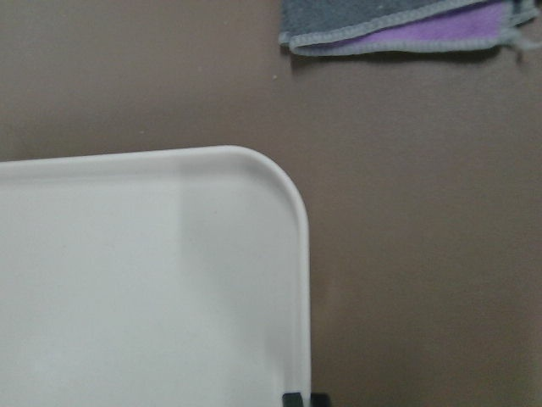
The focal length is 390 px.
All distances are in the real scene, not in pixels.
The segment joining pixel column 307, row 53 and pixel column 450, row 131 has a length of 8.5 cm.
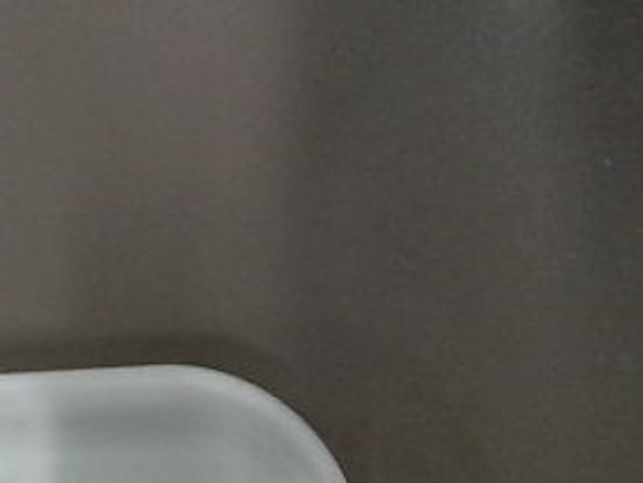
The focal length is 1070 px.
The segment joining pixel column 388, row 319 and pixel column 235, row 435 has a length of 3.5 cm.
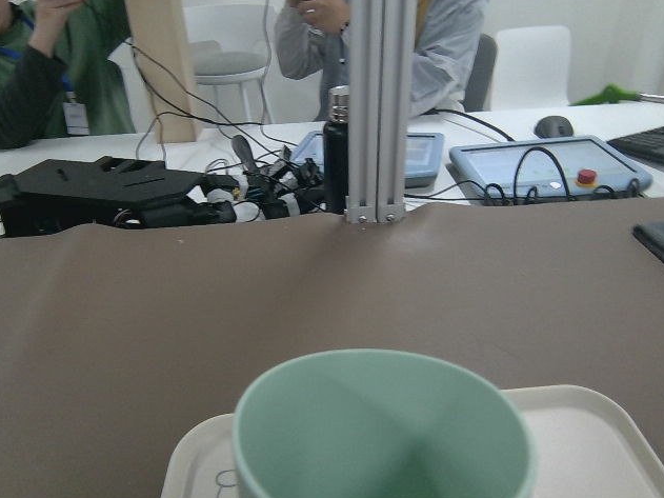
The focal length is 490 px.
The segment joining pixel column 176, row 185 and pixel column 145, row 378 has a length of 33.0 cm.
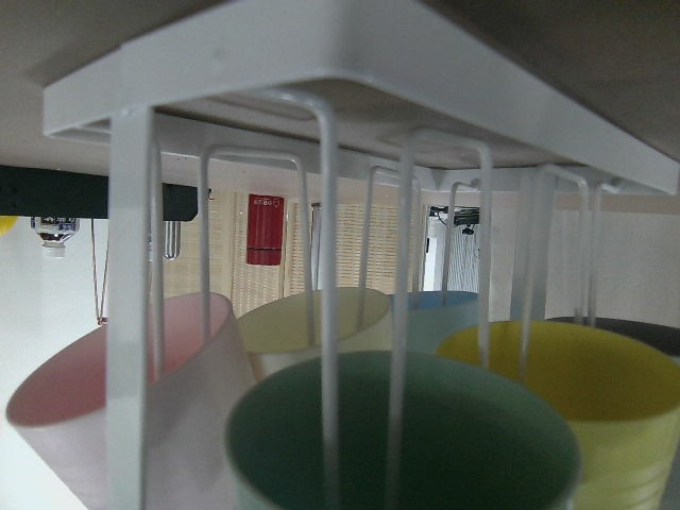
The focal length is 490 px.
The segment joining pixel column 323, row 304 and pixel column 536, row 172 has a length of 15.3 cm.
